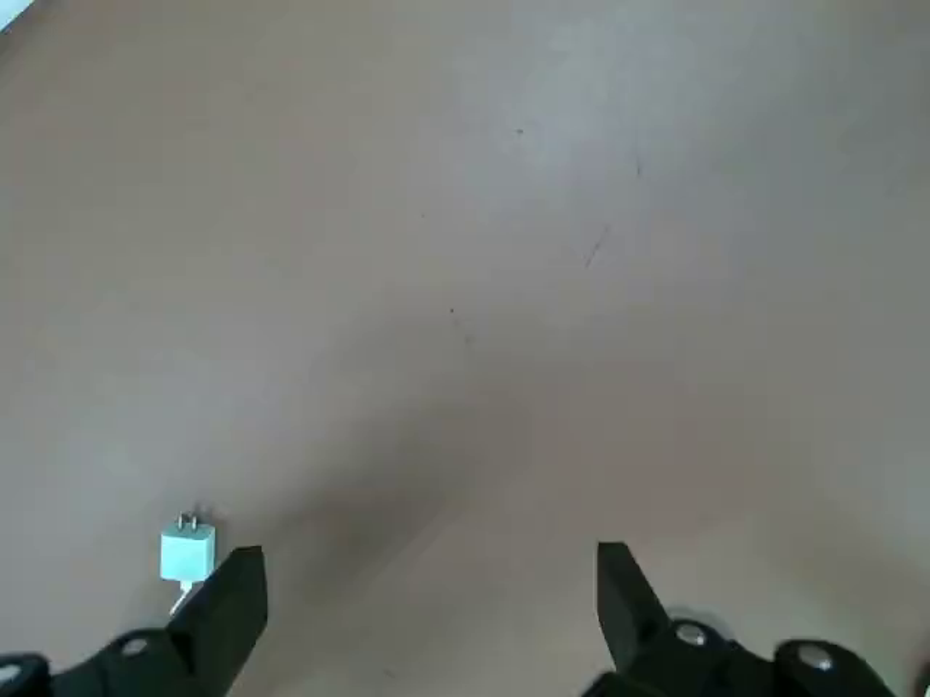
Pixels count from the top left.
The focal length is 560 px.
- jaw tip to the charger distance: 42.7 centimeters
